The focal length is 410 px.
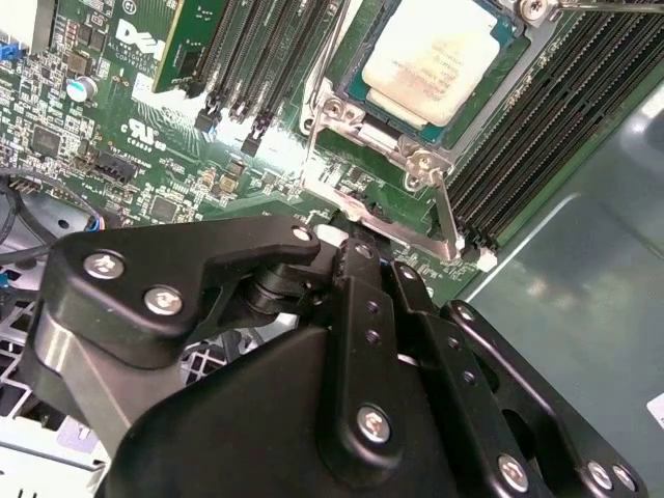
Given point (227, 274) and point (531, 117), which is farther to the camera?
point (531, 117)

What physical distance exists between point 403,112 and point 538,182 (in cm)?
7.6

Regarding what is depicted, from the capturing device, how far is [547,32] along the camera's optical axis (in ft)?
0.52

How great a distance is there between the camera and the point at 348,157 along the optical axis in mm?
190

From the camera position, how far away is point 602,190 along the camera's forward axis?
6.95 inches

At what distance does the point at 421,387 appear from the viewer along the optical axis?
8.6 cm

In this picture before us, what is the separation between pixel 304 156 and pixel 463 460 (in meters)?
0.15

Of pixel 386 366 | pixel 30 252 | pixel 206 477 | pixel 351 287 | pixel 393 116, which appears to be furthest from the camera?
pixel 30 252

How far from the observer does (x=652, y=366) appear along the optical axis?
129mm

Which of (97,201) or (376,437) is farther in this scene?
(97,201)

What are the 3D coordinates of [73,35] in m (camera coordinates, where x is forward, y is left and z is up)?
(0.161, 0.102, 0.084)

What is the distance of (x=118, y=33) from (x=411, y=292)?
152 mm

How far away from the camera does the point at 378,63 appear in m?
0.16

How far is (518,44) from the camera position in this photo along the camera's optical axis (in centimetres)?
16.0

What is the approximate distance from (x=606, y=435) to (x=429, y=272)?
0.11m

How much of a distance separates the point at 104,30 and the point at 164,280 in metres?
0.14

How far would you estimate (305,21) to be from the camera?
0.516ft

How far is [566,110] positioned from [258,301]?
0.16 m

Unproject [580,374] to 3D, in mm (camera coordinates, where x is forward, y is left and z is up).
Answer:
(149, -92, -46)

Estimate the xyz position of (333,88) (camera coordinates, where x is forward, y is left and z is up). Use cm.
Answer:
(17.0, -0.1, 6.6)

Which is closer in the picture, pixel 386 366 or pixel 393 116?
pixel 386 366

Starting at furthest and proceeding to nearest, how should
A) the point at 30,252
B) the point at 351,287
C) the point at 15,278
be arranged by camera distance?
1. the point at 15,278
2. the point at 30,252
3. the point at 351,287

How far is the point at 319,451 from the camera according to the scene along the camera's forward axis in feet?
0.20
